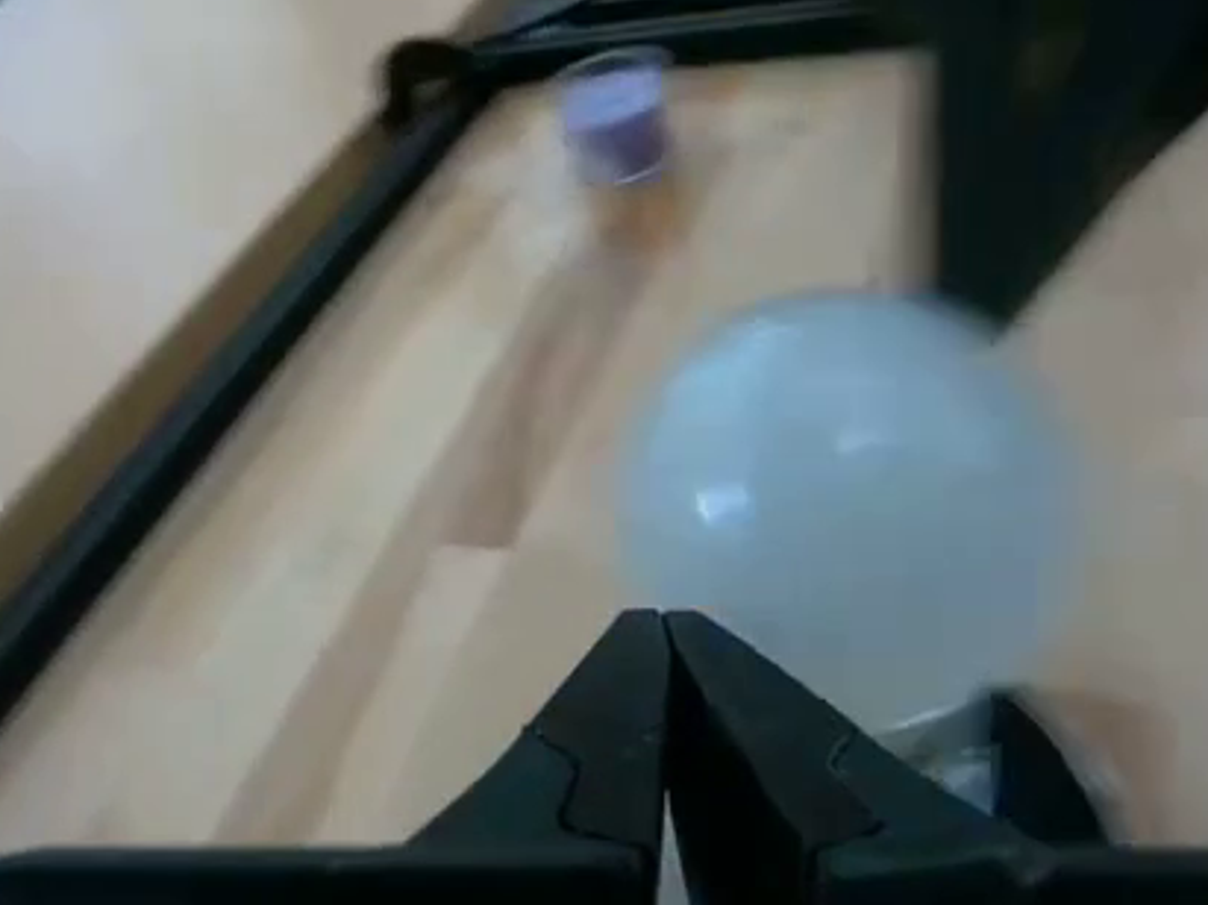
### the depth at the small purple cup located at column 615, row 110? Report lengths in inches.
I'd say 17.0 in.

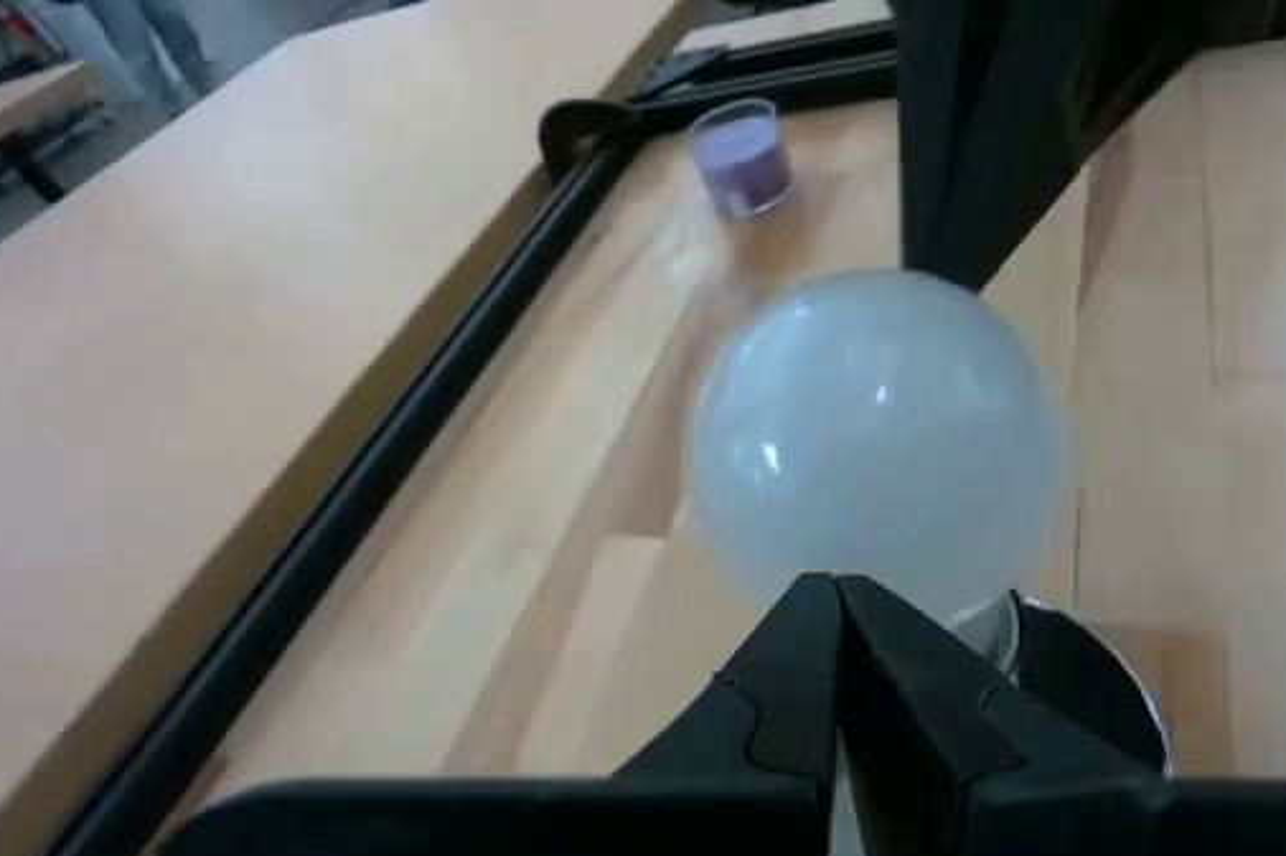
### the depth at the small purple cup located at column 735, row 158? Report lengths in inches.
I'd say 17.0 in.

